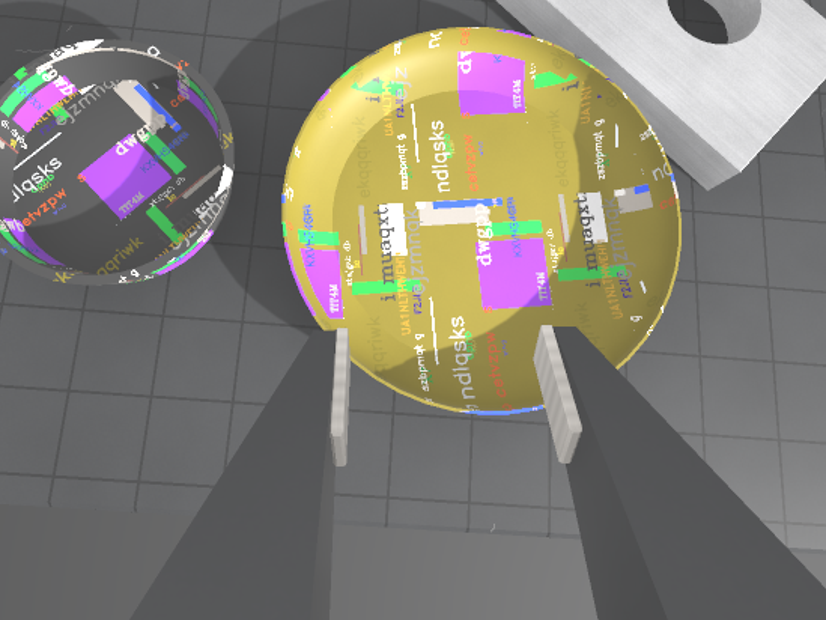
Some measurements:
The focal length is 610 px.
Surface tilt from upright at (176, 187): 90°
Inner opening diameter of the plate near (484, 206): 146 millimetres
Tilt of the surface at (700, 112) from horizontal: 0°
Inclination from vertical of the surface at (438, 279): 90°
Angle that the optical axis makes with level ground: 80°
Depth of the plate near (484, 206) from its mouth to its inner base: 18 millimetres
